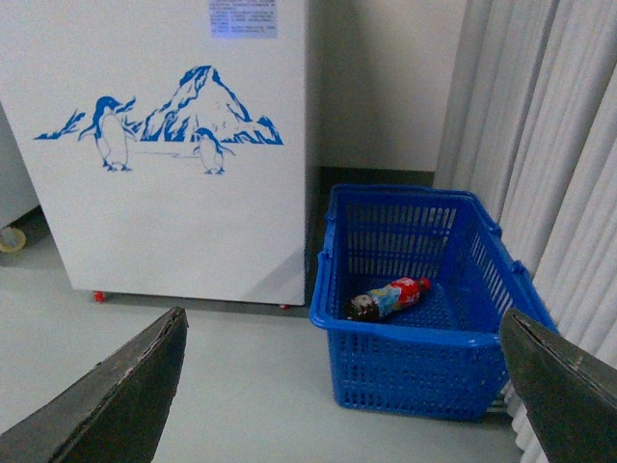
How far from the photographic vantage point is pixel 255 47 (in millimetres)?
573

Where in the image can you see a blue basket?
(415, 332)

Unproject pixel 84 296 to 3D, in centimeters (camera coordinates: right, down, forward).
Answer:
(-54.2, 14.6, 92.0)

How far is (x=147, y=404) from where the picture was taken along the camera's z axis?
3.18 inches

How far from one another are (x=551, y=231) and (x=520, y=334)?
56.7 centimetres

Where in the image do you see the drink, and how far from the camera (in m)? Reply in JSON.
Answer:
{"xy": [388, 298], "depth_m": 0.828}

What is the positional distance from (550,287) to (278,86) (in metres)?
0.51

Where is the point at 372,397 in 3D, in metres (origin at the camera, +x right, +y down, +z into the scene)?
(0.109, 0.276, 0.653)

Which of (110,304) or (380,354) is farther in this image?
(110,304)

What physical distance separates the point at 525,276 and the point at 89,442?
649 mm

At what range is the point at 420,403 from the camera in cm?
64.7

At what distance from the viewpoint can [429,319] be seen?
84.7 cm

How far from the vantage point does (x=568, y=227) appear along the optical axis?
508mm

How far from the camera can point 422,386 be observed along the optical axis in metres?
0.62

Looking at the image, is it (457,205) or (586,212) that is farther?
(457,205)

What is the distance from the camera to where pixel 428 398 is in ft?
2.08

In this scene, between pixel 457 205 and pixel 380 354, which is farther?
pixel 457 205

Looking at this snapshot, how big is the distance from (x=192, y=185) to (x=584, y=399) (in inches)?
27.28

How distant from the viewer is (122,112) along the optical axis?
635mm
